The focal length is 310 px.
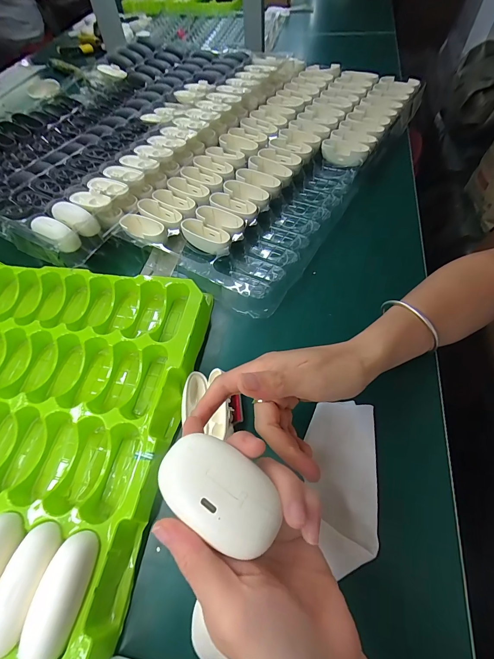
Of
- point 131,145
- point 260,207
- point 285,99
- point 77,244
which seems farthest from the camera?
point 285,99

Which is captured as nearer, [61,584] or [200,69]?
[61,584]

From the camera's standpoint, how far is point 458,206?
4.143 ft

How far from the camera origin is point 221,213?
399 mm

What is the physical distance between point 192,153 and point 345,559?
1.721ft

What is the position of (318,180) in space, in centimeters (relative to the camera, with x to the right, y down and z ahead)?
(10.7, -22.2, 45.9)

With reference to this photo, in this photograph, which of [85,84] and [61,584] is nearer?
[61,584]

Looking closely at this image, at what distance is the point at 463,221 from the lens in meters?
1.258

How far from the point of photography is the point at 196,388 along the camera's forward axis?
0.286 meters

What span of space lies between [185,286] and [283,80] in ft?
1.682

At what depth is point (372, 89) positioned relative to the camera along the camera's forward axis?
557 millimetres

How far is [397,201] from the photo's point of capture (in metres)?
0.475

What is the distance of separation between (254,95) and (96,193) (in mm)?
344

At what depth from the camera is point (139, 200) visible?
1.392 ft

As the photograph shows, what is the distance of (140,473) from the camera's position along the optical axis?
0.234m

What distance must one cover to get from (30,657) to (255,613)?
0.511 ft

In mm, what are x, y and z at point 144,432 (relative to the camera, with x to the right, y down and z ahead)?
(-83, 84, 249)

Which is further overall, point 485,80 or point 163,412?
point 485,80

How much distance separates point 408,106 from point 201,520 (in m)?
0.681

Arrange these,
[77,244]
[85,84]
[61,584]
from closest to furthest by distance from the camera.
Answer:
[61,584], [77,244], [85,84]

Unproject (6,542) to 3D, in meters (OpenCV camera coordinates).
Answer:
(-0.169, 0.150, 0.217)

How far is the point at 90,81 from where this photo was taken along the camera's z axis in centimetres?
65.8

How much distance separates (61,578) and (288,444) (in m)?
0.166
